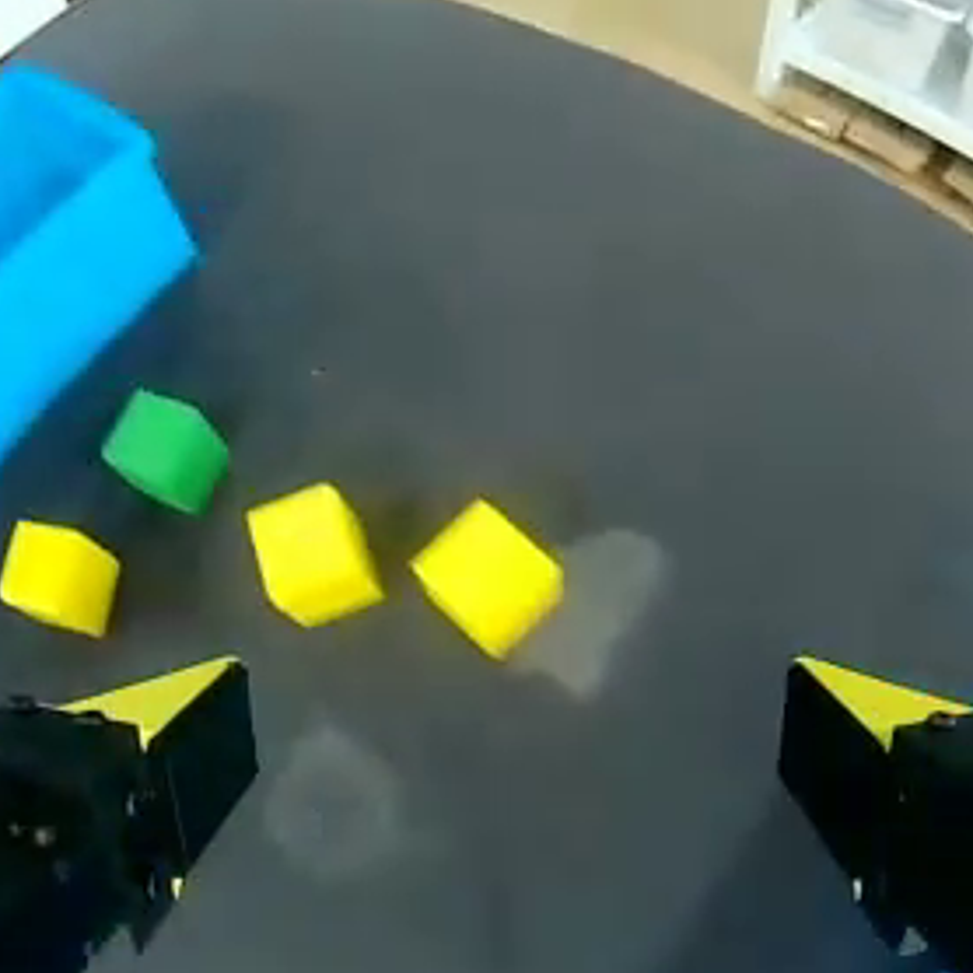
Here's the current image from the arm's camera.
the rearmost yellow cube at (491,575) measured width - 4 centimeters
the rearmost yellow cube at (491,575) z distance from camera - 21 centimeters
